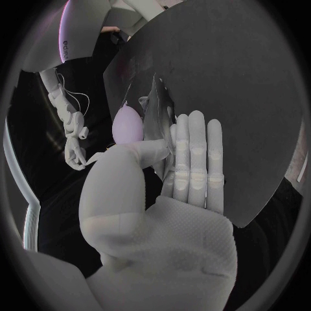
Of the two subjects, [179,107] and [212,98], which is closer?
[212,98]

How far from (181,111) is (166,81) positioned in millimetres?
102

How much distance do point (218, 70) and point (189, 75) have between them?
8.8 cm

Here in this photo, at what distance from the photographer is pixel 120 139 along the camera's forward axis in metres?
0.373

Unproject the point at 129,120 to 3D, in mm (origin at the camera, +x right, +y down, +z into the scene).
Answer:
(-122, -126, 369)

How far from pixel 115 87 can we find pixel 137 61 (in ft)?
1.027

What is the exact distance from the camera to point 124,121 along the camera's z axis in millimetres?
362

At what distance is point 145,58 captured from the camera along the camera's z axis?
27.9cm

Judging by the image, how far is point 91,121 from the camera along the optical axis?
999 mm

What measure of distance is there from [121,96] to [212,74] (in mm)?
535

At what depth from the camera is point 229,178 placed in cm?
21.5

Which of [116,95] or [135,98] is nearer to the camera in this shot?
[135,98]

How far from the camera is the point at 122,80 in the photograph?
1.464 feet

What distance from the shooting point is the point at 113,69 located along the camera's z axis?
47.3cm

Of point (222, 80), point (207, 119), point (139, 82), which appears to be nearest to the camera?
point (222, 80)

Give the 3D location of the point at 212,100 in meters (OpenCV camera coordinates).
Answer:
(0.151, -0.120, 0.188)

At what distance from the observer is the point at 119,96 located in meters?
0.540

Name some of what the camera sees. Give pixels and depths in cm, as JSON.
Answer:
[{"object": "balloon", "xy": [128, 125], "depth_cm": 36.6}]
